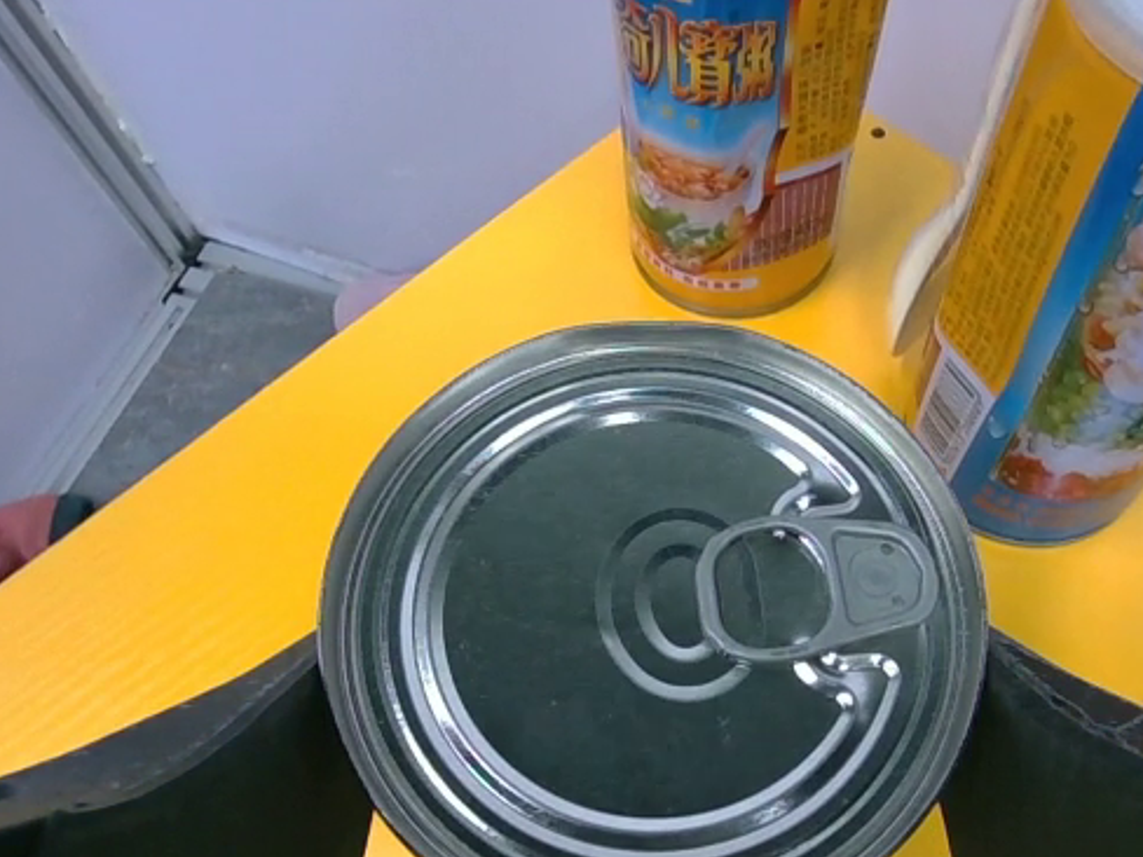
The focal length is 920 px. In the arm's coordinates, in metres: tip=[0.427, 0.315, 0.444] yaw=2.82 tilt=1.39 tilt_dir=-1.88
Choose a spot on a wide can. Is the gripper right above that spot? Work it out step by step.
Wide can: pixel (748, 59)
Spot straight below the gripper: (656, 632)
Error right in the picture ≈ 0.020 m
Error up in the picture ≈ 0.129 m
Picture right, in the arm's axes = (cos(yaw), sin(yaw)) = (cos(2.82), sin(2.82)) = (-0.949, 0.316)
Picture up, in the arm's axes = (-sin(yaw), cos(yaw)) = (-0.316, -0.949)
Move = error right · picture right + error up · picture up = 0.020 · (-0.949, 0.316) + 0.129 · (-0.316, -0.949) = (-0.060, -0.116) m
Target = tip + move = (0.427, 0.315) + (-0.060, -0.116) = (0.367, 0.199) m
Length of the move = √((-0.060)² + (-0.116)²) = 0.131 m
Lined up (within 0.02 m)? 0.131 ≥ 0.02, so no
